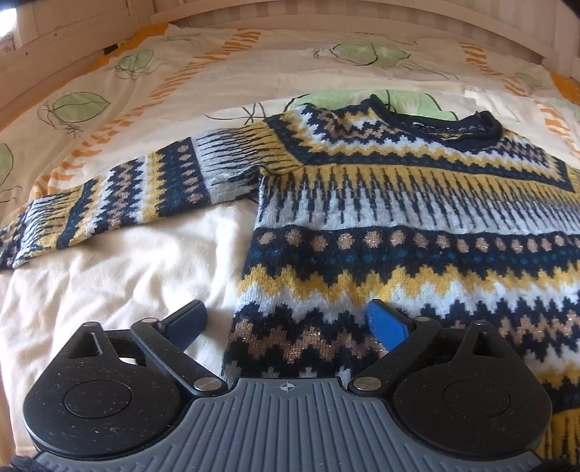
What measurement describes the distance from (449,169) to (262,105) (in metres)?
0.231

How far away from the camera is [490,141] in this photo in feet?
0.769

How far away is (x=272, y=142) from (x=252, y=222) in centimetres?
11.1

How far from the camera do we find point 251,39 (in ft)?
2.356

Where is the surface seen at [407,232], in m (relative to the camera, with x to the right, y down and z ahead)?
(0.076, -0.006, 0.158)

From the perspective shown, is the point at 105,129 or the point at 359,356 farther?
the point at 105,129

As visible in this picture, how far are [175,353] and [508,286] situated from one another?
6.96 inches

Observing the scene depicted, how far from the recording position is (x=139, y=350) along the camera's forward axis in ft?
0.262

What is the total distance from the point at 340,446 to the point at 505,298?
140mm

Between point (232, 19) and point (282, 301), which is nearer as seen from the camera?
point (282, 301)

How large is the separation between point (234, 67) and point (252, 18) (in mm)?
630

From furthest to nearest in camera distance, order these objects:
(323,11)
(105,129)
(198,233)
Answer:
(323,11) > (105,129) > (198,233)

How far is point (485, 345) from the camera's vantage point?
0.239 ft

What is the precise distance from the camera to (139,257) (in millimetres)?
167

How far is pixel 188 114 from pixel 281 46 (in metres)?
0.532

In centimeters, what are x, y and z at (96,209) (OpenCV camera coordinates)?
(-17.2, -3.0, 20.0)

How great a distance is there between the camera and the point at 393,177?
0.675 feet

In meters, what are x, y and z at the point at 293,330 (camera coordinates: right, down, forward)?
(0.003, 0.040, 0.120)

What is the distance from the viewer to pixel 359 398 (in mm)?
56

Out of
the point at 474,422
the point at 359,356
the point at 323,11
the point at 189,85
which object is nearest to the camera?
the point at 474,422

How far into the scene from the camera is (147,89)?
498mm

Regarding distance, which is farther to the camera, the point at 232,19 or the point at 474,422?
the point at 232,19

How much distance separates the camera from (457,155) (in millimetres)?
221
